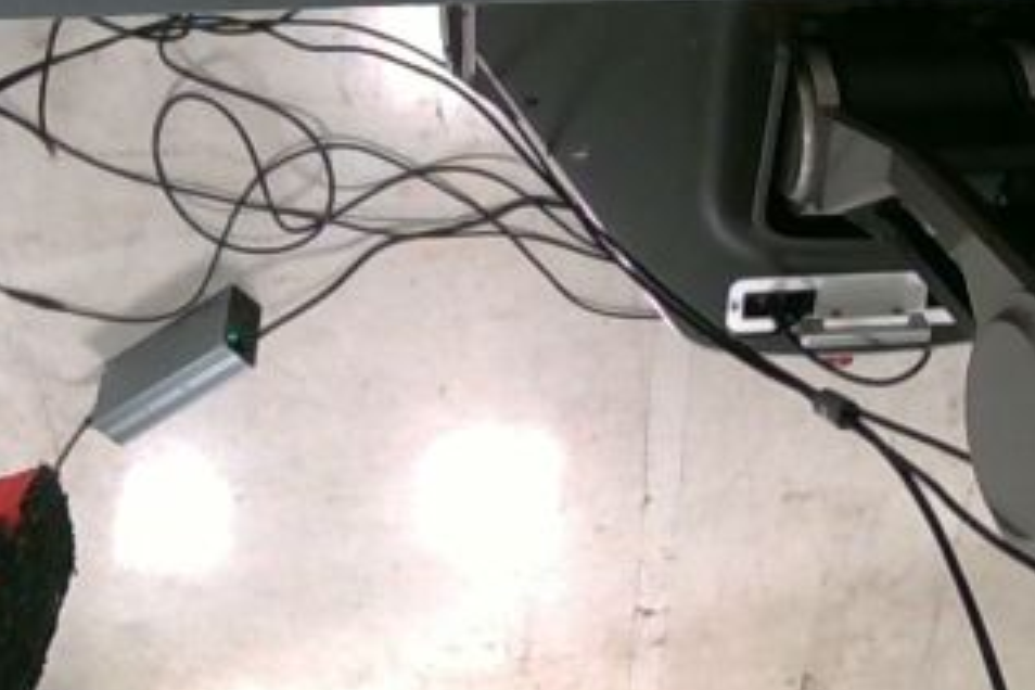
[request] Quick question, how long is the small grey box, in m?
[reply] About 0.23m
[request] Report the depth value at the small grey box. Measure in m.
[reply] About 1.39m
